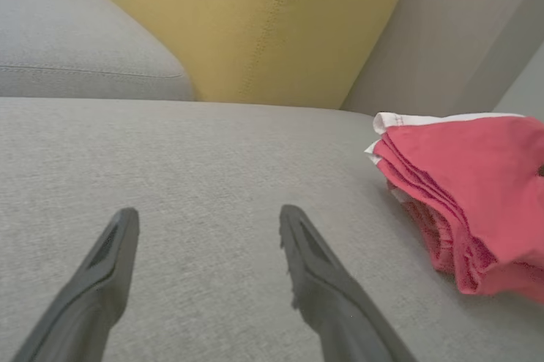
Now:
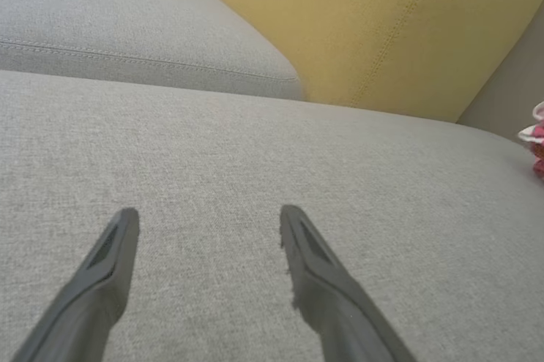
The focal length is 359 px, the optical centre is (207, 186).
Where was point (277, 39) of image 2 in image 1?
[165, 35]
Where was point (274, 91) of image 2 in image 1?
[159, 90]
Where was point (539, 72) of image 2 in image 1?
[406, 54]
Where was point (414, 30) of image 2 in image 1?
[287, 22]
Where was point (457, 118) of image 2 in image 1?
[341, 104]
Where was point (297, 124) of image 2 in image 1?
[152, 129]
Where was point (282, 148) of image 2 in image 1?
[124, 158]
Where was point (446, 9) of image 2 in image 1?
[314, 1]
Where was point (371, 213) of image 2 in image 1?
[206, 219]
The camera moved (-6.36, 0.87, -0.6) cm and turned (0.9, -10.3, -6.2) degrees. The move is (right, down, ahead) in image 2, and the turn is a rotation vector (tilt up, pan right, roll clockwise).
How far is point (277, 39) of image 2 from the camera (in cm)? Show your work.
Match in image 1: (165, 35)
Lens distortion: small
With the camera's turn undone = (165, 35) rotated by (-0.9, 10.3, 6.2) degrees = (246, 42)
Parallax in x = 246 − 277 = -31 px
Pixels from centre = 246 − 207 = 39 px
Depth = (focal length × move right − pixels from centre × move ahead) ÷ parallax = (359 × (-6.36) − 39 × (-0.6)) ÷ (-31) = (-2283.24 − (-23.4)) ÷ (-31) = -2259.84 ÷ (-31) = 72.9 cm
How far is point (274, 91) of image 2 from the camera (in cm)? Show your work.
Match in image 1: (159, 90)
Lens distortion: small
With the camera's turn undone = (159, 90) rotated by (-0.9, 10.3, 6.2) degrees = (234, 95)
Parallax in x = 234 − 274 = -40 px
Pixels from centre = 234 − 207 = 27 px
Depth = (focal length × move right − pixels from centre × move ahead) ÷ parallax = (359 × (-6.36) − 27 × (-0.6)) ÷ (-40) = (-2283.24 − (-16.2)) ÷ (-40) = -2267.04 ÷ (-40) = 56.7 cm
